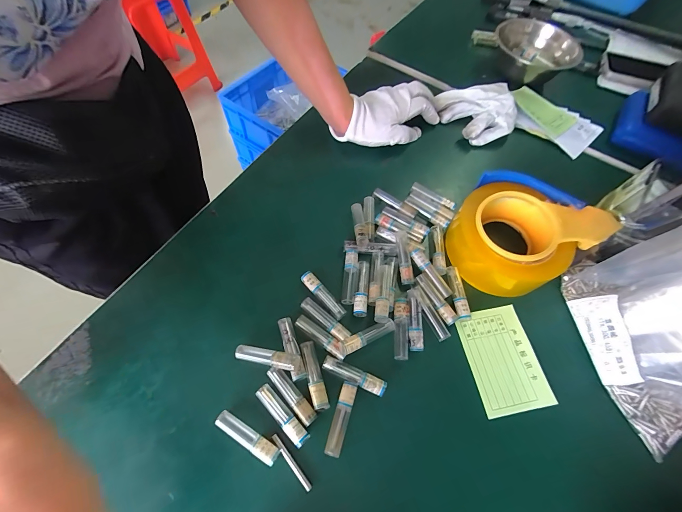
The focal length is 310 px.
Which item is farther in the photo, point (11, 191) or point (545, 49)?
point (545, 49)

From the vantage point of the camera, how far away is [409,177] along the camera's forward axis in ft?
1.363

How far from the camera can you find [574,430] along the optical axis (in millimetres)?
301

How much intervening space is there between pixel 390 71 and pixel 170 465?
54.3 centimetres

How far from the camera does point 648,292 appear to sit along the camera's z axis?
28.1 cm

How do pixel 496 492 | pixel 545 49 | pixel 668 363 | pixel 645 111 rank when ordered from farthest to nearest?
1. pixel 545 49
2. pixel 645 111
3. pixel 496 492
4. pixel 668 363

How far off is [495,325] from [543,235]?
0.103 m

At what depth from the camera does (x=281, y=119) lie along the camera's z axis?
2.699 feet

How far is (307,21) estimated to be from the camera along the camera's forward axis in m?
0.322

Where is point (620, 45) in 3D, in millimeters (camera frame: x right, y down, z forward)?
(459, -344, 513)

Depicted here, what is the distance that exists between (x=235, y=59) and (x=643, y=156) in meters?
1.880

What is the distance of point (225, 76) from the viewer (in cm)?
172.6

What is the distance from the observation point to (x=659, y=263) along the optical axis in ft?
0.904

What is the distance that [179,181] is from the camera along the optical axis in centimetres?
52.0

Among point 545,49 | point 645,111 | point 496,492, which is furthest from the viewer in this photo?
point 545,49

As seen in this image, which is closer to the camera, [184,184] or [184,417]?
[184,417]

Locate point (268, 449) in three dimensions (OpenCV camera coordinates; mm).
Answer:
(-58, 155, 251)

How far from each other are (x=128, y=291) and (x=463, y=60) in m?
0.582

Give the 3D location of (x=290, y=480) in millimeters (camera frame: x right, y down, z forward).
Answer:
(-40, 180, 250)

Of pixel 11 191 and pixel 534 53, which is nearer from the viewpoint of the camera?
pixel 11 191

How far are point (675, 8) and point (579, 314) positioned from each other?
0.911m

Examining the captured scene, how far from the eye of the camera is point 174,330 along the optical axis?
0.983 ft

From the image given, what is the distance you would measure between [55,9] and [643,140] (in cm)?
61.2
